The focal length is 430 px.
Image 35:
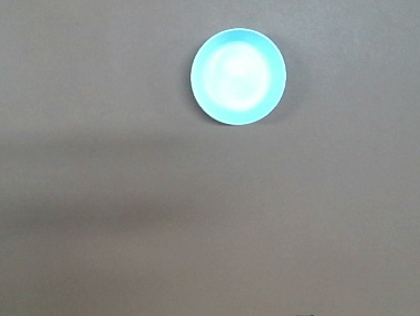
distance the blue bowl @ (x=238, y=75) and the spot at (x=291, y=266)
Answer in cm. Just about 28.7 centimeters.
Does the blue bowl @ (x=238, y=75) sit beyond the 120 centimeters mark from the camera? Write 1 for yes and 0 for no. 0
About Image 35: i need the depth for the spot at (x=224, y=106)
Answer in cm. About 58.8 centimeters.
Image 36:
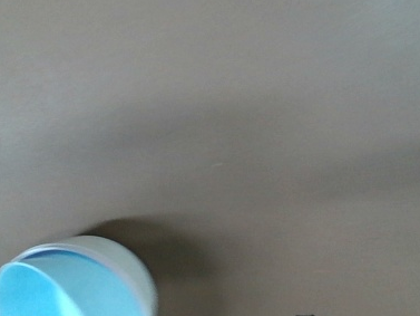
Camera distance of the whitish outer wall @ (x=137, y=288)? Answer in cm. About 29.8 centimeters from the camera.
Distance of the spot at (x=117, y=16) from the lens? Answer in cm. I'd say 29.6 centimeters.
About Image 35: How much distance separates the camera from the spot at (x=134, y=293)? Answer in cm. It's about 64.6 centimeters away.
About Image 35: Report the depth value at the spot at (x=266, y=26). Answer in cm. About 57.5 centimeters from the camera.
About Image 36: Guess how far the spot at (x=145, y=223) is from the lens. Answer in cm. 32.2 centimeters from the camera.
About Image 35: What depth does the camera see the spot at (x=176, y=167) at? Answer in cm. Around 61.0 centimeters.
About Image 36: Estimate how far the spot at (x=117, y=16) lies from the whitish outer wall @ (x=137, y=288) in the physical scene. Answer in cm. Somewhere around 18.9 centimeters.
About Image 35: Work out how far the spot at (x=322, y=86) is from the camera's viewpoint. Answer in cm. The spot at (x=322, y=86) sits about 58.9 centimeters away.
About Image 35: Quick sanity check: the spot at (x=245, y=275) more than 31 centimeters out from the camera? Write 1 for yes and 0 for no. 1
